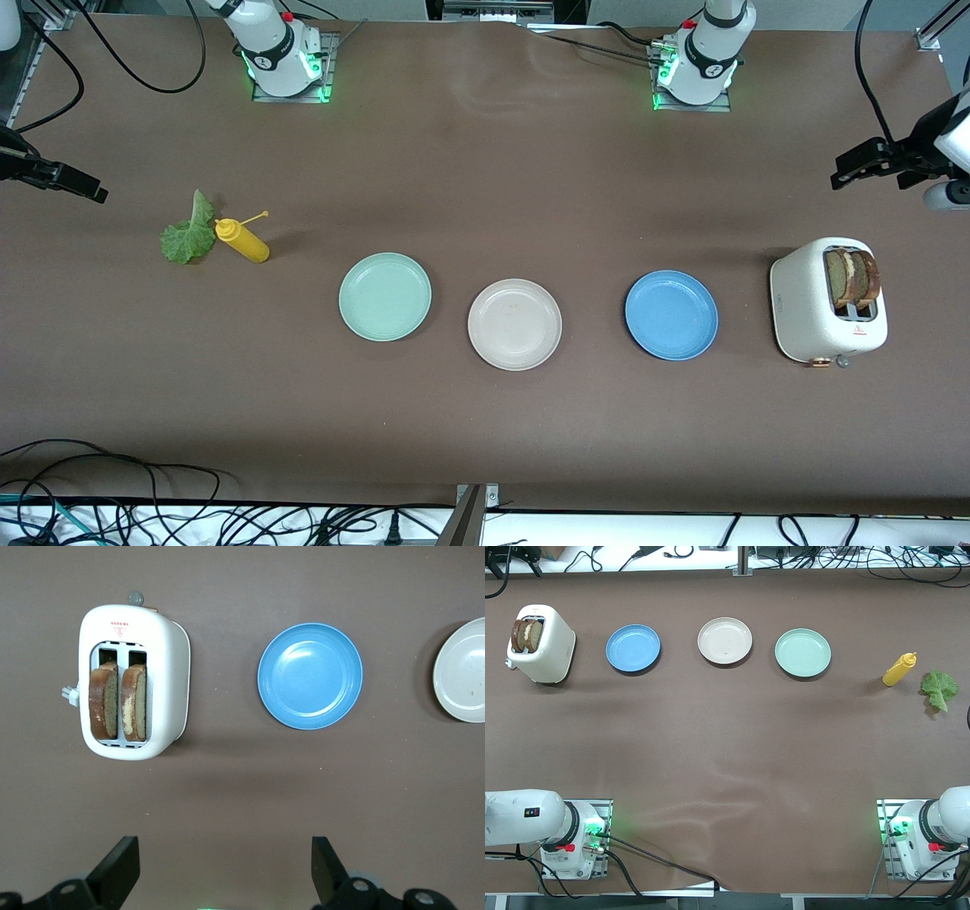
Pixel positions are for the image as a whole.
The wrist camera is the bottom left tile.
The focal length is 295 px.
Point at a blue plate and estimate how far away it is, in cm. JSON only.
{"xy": [310, 676], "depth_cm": 56.2}
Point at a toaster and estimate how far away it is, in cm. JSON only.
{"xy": [170, 682], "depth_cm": 42.6}
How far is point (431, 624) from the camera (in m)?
0.555
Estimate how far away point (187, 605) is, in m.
0.541
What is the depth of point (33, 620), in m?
0.542
